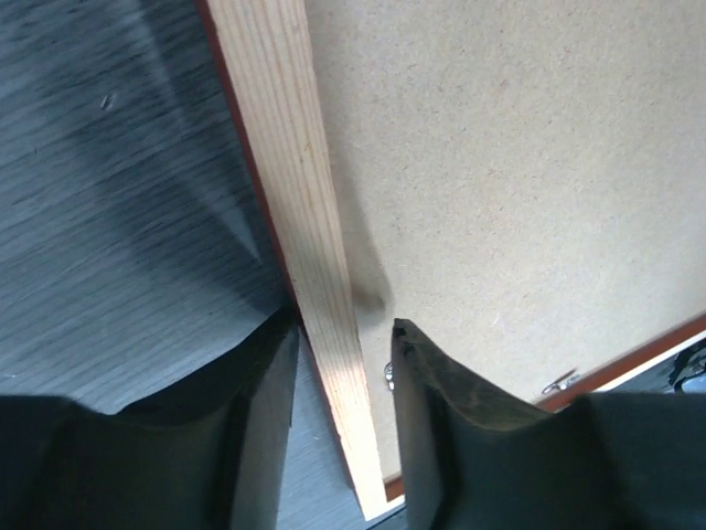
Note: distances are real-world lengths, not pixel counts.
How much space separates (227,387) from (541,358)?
0.194 metres

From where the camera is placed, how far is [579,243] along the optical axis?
18.0 centimetres

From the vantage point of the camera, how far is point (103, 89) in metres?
0.086

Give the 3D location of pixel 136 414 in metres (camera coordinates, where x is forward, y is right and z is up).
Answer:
(0.071, -0.032, -0.022)

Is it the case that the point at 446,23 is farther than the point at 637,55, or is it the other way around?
the point at 637,55

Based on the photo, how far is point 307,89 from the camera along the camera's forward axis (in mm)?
88

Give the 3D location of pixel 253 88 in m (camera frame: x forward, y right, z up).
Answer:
(0.084, -0.018, 0.031)

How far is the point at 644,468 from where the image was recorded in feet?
0.105

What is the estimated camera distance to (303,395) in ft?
0.608

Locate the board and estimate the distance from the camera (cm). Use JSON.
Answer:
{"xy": [545, 166], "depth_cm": 14.2}

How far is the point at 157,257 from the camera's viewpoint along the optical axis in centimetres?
11.5

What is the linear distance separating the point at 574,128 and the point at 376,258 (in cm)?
6.8

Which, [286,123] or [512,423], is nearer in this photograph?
[512,423]

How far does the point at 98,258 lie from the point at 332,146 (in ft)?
0.194

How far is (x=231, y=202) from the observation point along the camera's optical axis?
0.372 feet

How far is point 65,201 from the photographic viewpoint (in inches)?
3.79

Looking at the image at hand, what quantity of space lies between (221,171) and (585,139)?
10.6 centimetres

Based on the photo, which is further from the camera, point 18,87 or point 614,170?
point 614,170
